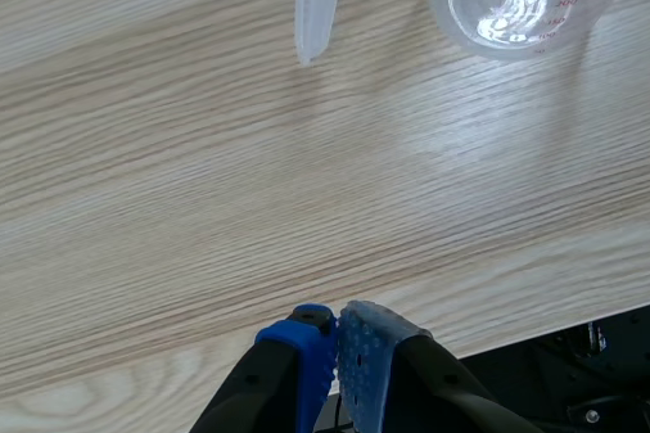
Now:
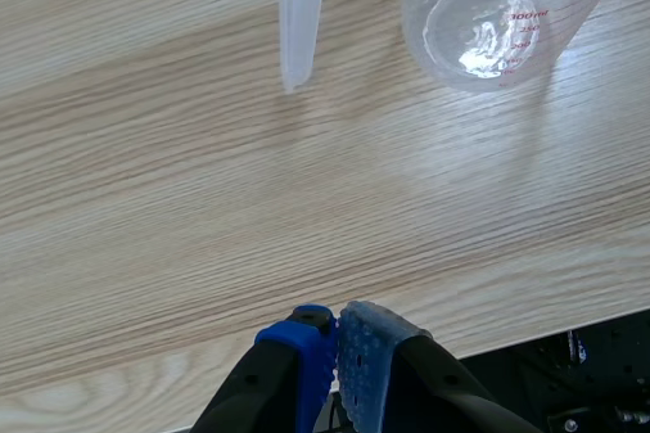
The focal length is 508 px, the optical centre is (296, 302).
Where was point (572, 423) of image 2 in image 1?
[593, 413]
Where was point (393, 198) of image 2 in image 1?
[420, 177]
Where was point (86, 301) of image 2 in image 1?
[88, 294]
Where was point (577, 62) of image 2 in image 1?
[615, 27]
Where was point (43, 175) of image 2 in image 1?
[37, 160]
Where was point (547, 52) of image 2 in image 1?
[584, 15]
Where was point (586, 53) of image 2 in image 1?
[624, 17]
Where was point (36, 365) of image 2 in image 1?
[35, 365]
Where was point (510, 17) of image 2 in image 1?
out of view
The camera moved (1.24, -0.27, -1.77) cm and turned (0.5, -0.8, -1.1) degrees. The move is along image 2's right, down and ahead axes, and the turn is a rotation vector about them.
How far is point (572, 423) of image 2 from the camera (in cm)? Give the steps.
Same point in image 1: (593, 413)
Lens distortion: small
With the camera's turn undone = (593, 413) rotated by (-0.5, 0.8, 1.1) degrees = (601, 424)
Shift in x = 601 - 572 = 29 px
Pixels from centre = 601 - 296 = 305 px
Depth = (focal length * move right - pixels from centre * move ahead) / shift = (508 * 1.24 - 305 * (-1.77)) / 29 = (629.92 - (-539.85)) / 29 = 1169.77 / 29 = 40.3 cm
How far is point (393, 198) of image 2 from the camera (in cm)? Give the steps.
Same point in image 1: (420, 177)
Lens distortion: small
With the camera's turn undone = (420, 177) rotated by (-0.5, 0.8, 1.1) degrees = (430, 184)
Shift in x = 430 - 393 = 37 px
Pixels from centre = 430 - 296 = 134 px
Depth = (focal length * move right - pixels from centre * move ahead) / shift = (508 * 1.24 - 134 * (-1.77)) / 37 = (629.92 - (-237.18)) / 37 = 867.1 / 37 = 23.4 cm
